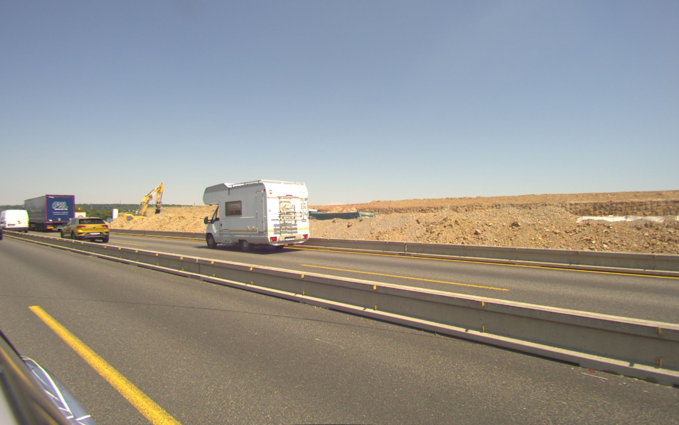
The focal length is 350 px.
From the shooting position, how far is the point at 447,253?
1169cm

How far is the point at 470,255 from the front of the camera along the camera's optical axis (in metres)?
11.2

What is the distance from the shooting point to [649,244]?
12.8 metres

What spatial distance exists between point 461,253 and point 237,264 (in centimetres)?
715

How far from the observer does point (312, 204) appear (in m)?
14.1

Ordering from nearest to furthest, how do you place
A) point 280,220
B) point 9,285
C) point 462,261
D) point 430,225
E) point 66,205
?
point 9,285
point 462,261
point 280,220
point 430,225
point 66,205

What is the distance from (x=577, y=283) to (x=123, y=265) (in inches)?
483

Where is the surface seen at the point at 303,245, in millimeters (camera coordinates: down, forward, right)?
(1296, 13669, -1191)

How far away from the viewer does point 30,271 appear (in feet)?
33.4

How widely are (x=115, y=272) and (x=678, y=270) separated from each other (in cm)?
1400

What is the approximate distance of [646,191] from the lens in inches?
1229

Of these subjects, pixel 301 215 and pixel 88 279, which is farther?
pixel 301 215

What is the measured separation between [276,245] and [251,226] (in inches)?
49.8

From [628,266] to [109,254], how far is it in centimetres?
1590

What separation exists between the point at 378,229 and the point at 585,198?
24.8 meters

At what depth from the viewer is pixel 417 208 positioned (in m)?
44.1

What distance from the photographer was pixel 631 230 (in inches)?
537

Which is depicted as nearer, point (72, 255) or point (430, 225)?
point (72, 255)

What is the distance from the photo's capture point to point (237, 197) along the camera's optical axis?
48.7 feet

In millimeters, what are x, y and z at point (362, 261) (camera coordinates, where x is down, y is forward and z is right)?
(1568, 11464, 920)

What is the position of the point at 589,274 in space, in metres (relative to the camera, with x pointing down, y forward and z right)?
(1.49, 8.54, 6.18)

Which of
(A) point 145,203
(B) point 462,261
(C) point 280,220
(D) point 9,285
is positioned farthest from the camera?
(A) point 145,203

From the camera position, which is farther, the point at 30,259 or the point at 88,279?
the point at 30,259
